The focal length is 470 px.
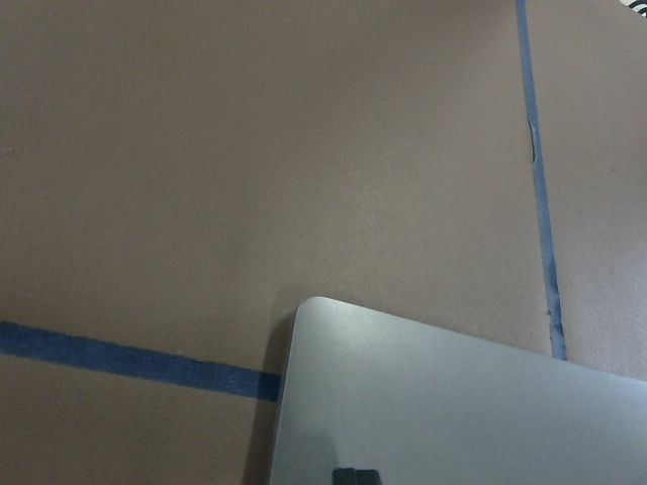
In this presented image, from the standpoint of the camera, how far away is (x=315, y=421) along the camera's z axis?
173mm

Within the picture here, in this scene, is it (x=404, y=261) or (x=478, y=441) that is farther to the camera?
(x=404, y=261)

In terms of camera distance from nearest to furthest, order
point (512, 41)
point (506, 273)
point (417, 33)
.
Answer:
point (506, 273) < point (417, 33) < point (512, 41)

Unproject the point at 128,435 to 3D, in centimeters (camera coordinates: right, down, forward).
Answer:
(-6.5, 6.3, 15.5)

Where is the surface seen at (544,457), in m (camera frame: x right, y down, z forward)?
(0.098, 0.095, 0.209)

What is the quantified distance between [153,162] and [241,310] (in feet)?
0.235

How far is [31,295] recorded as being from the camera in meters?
0.159

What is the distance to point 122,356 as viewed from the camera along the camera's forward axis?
163 mm

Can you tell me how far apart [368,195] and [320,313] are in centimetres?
7.2

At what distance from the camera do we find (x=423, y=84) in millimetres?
282

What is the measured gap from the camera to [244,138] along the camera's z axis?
0.216m

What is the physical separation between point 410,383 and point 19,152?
0.580ft

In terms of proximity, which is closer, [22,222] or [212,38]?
[22,222]

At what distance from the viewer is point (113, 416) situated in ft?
0.511

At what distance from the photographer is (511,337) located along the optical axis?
23.7cm

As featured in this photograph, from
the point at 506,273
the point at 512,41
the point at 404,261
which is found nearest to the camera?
the point at 404,261

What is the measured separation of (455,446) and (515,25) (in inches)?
12.01

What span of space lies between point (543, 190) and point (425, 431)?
177 millimetres

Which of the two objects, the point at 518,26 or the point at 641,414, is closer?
the point at 641,414

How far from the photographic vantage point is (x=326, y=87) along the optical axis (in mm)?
249

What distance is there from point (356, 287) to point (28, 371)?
0.127m

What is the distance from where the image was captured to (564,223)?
0.943 ft

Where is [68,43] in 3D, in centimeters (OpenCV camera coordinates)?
(-10.8, -8.5, 19.9)
